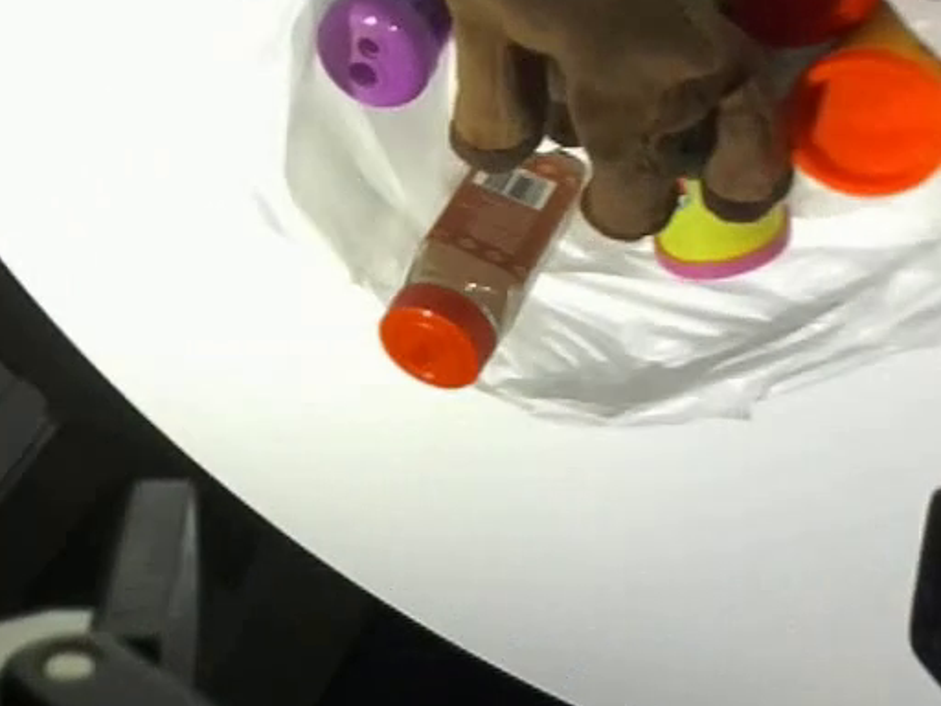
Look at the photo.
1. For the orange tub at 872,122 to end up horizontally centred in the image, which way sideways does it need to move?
Left
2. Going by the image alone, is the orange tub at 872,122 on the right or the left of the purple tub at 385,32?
Right
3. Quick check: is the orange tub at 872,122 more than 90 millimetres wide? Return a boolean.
False
